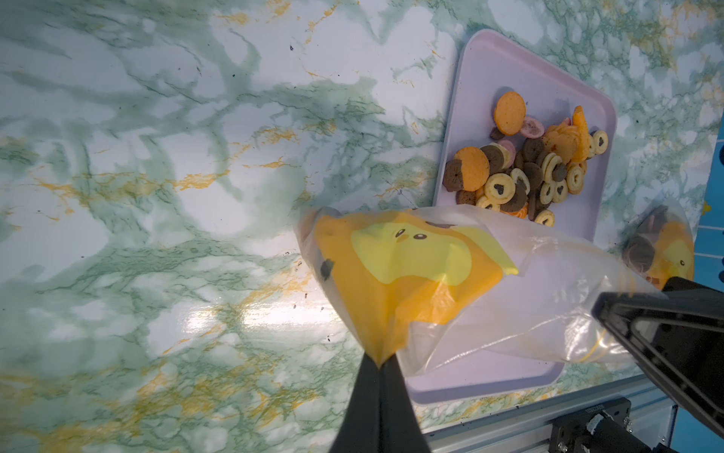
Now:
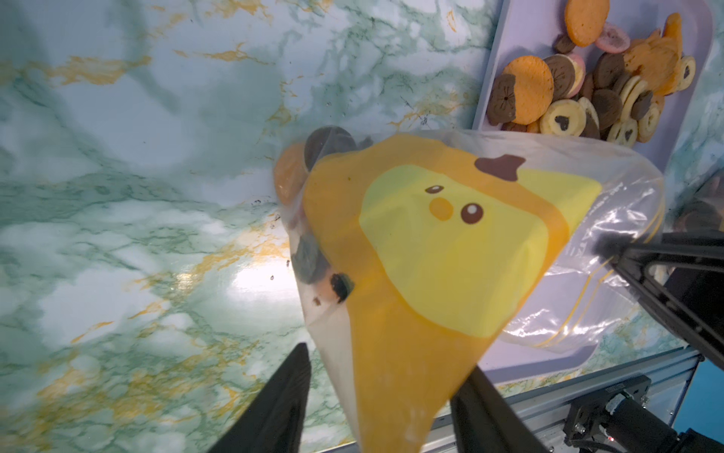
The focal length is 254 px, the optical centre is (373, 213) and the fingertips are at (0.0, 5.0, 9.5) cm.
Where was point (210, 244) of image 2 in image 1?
[255, 283]
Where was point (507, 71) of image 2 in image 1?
[456, 157]
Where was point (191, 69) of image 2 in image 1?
[251, 174]
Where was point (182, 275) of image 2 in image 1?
[236, 305]
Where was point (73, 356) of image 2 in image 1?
[162, 363]
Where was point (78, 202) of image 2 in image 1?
[179, 259]
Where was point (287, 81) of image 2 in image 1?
[308, 175]
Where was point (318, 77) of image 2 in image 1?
[328, 171]
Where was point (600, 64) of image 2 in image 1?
[525, 145]
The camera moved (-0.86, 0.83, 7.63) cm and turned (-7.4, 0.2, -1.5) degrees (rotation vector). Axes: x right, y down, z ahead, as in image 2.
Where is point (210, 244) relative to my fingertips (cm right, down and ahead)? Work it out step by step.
In image 1: (255, 283)
Lens distortion: small
Corrected for the turn = (255, 283) rotated by (7.4, -0.2, 1.5) degrees = (256, 246)
Parallax in x = 256 - 210 = 46 px
Pixels from centre = 256 - 373 = -117 px
Depth = (focal length * move right - pixels from centre * move ahead) / parallax = (254 * (-0.86) - (-117) * 7.63) / 46 = (-218.44 - (-892.71)) / 46 = 674.27 / 46 = 14.7 cm
Right of the camera = (x - centre x) * depth / focal length = (210 - 373) * 14.7 / 254 = -9.4 cm
Down from the camera = (y - centre y) * depth / focal length = (244 - 213) * 14.7 / 254 = 1.8 cm
From the fingertips = (right, down, depth) - fingertips = (-9.4, 1.8, 14.7) - (0.0, 5.0, 9.5) = (-9.4, -3.2, 5.2) cm
Between the fingers? no
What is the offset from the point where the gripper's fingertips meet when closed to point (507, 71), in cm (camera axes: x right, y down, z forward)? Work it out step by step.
In image 1: (456, 157)
Lens distortion: small, but non-square pixels can throw off triangulation
Depth ≈ 18.4 cm
Right of the camera ≈ 9.7 cm
Down from the camera ≈ -9.5 cm
From the fingertips = (right, down, depth) - fingertips = (9.7, -9.5, 18.4) - (0.0, 5.0, 9.5) = (9.7, -14.5, 8.9) cm
Between the fingers? no
